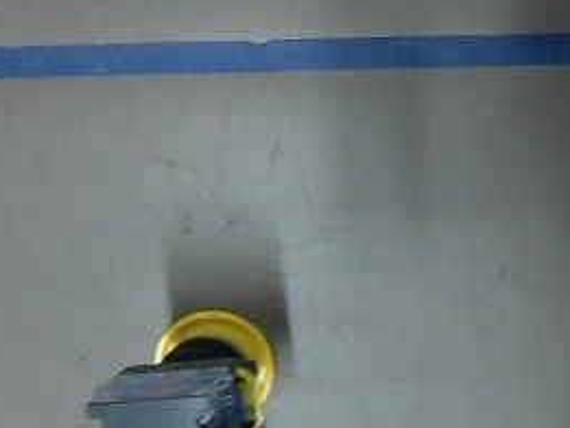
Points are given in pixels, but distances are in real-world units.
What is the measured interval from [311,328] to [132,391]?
3.17 inches

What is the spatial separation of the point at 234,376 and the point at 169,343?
5.6 centimetres

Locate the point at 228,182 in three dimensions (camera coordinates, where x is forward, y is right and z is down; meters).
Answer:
(0.337, -0.018, -0.010)

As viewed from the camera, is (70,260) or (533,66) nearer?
(533,66)

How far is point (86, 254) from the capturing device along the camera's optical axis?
348 millimetres

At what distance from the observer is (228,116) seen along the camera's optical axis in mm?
333

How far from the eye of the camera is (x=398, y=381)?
1.116ft

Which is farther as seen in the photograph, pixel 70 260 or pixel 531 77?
pixel 70 260

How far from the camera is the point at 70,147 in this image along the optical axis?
1.124 ft

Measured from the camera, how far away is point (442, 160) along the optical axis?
325 mm

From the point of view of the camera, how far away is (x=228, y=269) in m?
0.342

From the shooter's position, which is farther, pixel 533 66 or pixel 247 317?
pixel 247 317

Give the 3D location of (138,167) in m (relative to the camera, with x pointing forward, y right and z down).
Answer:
(0.340, -0.047, -0.015)

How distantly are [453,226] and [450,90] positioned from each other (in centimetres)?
4.4

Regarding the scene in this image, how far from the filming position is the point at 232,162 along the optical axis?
336 mm

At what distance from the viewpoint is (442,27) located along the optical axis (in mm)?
319

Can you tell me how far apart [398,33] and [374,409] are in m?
0.126

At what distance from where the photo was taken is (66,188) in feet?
1.132

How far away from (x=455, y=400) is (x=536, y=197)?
0.075 metres

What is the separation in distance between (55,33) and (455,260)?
0.481 feet

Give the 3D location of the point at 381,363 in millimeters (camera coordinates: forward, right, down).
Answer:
(340, 32, 50)
